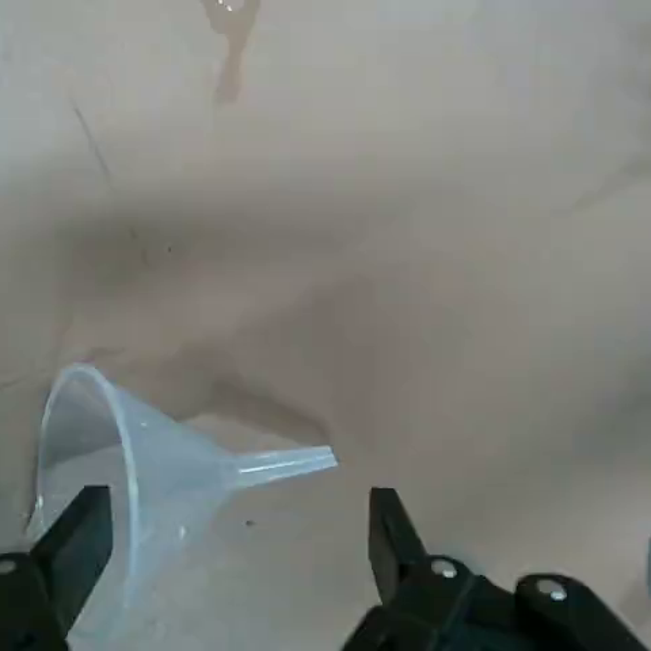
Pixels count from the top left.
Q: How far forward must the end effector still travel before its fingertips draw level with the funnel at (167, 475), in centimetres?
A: The funnel at (167, 475) is 5.0 centimetres ahead.
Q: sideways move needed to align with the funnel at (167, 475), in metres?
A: 0.034 metres to the left, approximately.
